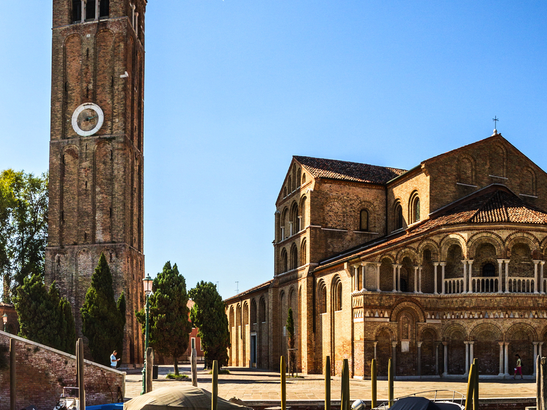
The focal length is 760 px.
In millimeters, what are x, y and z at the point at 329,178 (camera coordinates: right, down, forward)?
(3080, -1426, 41153)

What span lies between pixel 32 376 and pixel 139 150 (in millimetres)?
26074

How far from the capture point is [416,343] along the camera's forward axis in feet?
110

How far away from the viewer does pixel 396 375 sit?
32832 mm

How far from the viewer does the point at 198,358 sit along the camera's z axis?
43874 millimetres

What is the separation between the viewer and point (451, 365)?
110ft

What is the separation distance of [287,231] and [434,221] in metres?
12.0

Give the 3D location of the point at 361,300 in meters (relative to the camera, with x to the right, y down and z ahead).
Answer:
(3.88, 4.20, 32.81)

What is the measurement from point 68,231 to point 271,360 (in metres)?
13.4

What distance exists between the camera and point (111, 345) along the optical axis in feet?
118

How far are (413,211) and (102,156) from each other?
1736 centimetres

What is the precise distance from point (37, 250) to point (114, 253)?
12.0 metres

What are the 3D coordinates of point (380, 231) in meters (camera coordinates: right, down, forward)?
(6.07, 1.51, 42.20)

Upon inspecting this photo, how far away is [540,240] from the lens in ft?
107

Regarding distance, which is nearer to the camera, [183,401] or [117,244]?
[183,401]

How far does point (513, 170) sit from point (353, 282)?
39.3 ft

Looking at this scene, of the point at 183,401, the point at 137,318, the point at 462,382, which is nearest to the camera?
the point at 183,401

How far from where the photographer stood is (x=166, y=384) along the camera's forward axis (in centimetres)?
2981

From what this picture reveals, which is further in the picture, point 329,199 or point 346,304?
point 329,199

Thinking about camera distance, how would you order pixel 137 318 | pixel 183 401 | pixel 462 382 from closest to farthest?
pixel 183 401 < pixel 462 382 < pixel 137 318

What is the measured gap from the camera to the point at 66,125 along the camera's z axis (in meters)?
44.4

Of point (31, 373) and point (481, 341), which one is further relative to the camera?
point (481, 341)

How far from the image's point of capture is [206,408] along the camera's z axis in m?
20.0
